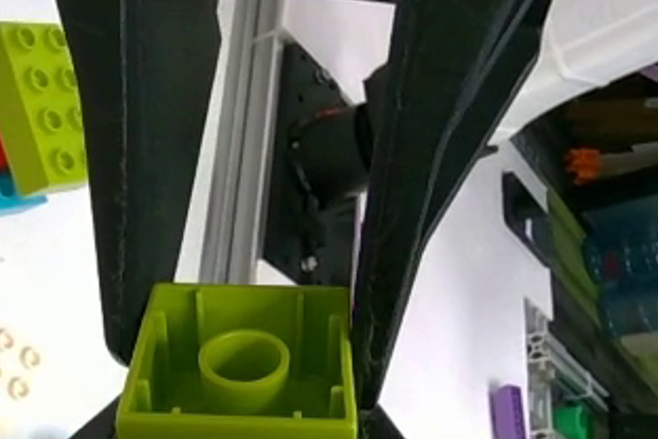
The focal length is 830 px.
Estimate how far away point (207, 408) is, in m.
0.123
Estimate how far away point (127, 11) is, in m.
0.110
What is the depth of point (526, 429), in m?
0.868
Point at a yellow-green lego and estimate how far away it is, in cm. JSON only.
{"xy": [26, 66], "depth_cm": 31.1}
